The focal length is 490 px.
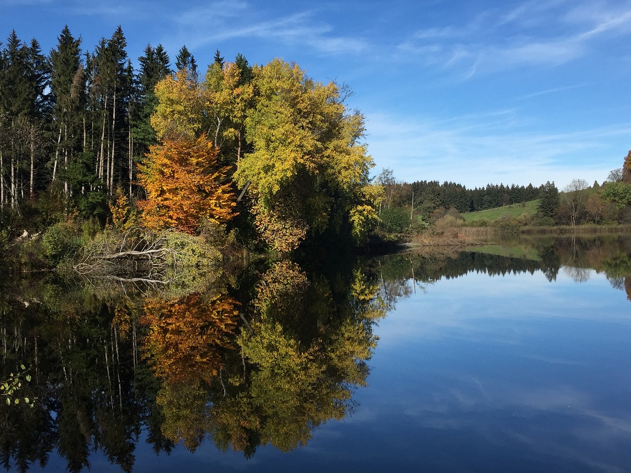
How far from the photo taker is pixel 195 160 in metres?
27.4

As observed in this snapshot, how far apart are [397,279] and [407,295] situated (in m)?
5.62

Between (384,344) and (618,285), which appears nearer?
(384,344)

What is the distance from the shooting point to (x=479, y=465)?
210 inches

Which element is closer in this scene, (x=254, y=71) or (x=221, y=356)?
(x=221, y=356)

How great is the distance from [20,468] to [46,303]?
38.3 feet

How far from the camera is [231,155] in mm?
34781

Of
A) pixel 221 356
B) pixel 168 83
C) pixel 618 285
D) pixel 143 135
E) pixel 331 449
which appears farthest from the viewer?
pixel 143 135

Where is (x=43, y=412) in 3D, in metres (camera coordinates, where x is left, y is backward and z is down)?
(3.88, -6.99, 2.52)

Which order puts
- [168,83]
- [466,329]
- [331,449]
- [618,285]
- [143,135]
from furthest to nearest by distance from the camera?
[143,135], [168,83], [618,285], [466,329], [331,449]

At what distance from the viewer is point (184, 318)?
13281mm

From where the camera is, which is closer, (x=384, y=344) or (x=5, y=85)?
(x=384, y=344)

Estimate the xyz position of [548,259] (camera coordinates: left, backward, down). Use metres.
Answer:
(-15.84, -33.22, 1.59)

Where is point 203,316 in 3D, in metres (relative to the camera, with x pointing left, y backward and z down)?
(3.10, -13.55, 2.22)

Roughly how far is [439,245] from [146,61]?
124 ft

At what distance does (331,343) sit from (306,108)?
22548 millimetres

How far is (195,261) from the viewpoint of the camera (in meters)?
24.4

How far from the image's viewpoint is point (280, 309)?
14.9 m

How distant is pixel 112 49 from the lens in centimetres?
3953

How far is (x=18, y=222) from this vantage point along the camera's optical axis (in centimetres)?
2639

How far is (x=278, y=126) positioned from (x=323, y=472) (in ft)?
83.9

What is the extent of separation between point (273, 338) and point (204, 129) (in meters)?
25.1

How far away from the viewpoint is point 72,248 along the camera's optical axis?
2486 centimetres
